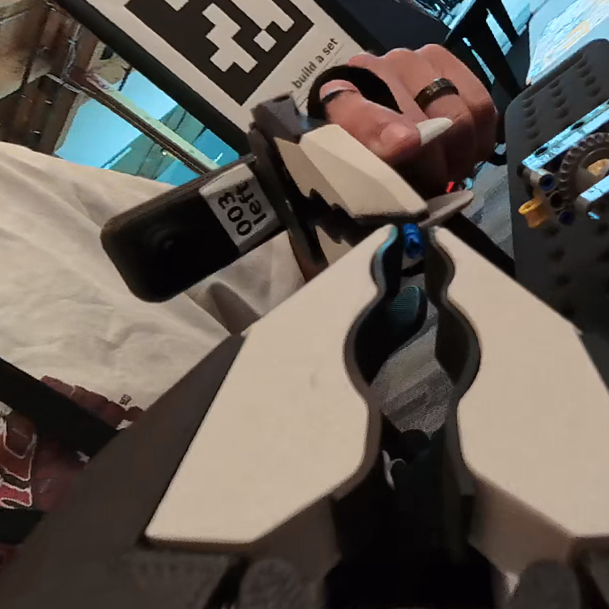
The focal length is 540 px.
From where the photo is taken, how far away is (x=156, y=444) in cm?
8.2

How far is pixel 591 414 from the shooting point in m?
0.07

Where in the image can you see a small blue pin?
(411, 238)

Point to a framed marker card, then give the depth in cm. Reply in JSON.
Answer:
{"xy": [207, 7], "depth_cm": 64.1}

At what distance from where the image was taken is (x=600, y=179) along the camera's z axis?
0.15m

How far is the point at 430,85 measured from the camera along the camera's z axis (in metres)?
0.23

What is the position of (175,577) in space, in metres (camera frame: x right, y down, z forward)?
(-0.013, 0.030, 0.065)

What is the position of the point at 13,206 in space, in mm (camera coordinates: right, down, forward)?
(-171, -62, 379)

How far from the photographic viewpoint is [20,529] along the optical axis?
26.3cm

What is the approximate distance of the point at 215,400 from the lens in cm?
8.8

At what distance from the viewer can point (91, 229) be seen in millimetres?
399

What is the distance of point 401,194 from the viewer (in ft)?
0.51
